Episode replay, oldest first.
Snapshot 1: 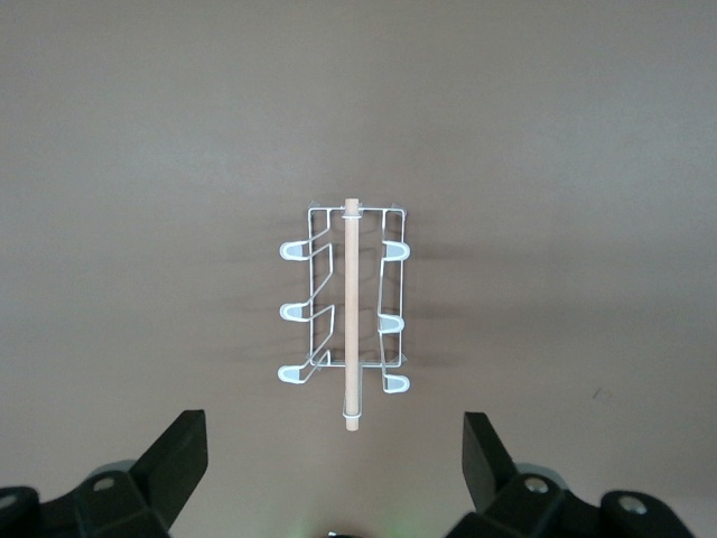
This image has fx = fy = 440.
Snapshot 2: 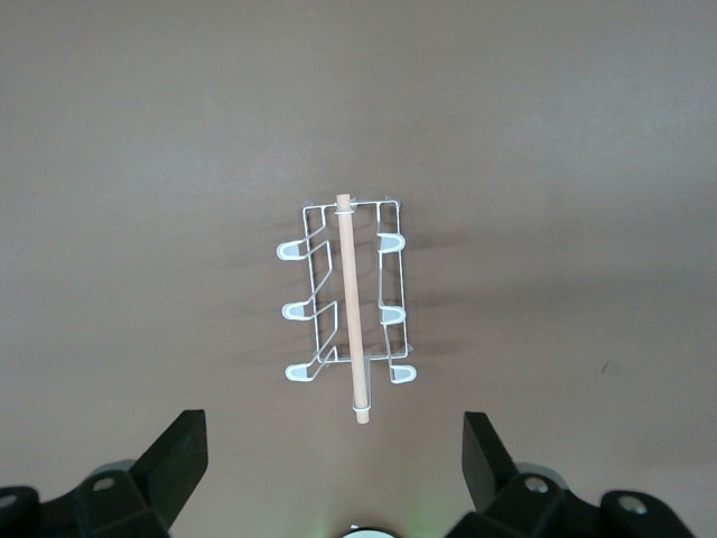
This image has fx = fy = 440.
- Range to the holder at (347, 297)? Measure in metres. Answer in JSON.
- {"estimate_m": 0.452}
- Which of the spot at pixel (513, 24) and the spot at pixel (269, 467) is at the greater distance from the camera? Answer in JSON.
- {"estimate": "spot at pixel (269, 467)"}
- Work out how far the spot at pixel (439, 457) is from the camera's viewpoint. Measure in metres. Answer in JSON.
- {"estimate_m": 0.679}
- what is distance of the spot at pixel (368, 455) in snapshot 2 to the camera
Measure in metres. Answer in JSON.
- {"estimate_m": 0.680}
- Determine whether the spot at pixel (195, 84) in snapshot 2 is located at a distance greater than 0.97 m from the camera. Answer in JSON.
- {"estimate": false}
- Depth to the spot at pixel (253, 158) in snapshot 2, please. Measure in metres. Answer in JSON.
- {"estimate_m": 0.601}
